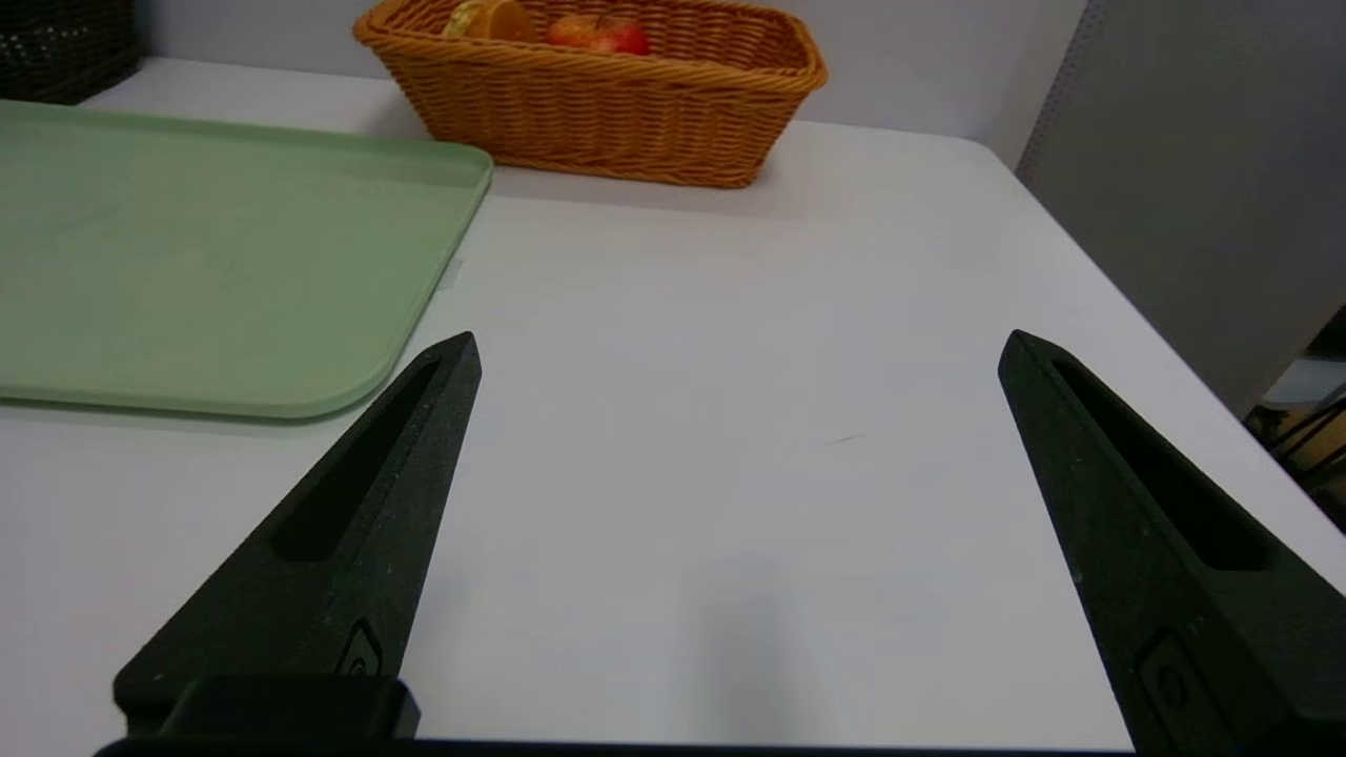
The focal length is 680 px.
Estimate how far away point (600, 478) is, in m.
0.261
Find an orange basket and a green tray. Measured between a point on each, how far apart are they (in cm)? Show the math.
Orange basket: at (675, 117), depth ≈ 43.0 cm
Green tray: at (226, 250), depth ≈ 35.2 cm
Gap across the image ≈ 25.3 cm
Depth gap = 43.0 - 35.2 = 7.8 cm
Straight-line distance = √(gap across the image² + depth gap²) = √(25.3² + 7.8²) = 26.5 cm
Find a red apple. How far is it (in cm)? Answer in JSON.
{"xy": [595, 33], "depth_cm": 45.9}
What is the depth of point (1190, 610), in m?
0.071
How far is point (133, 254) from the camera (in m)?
0.340
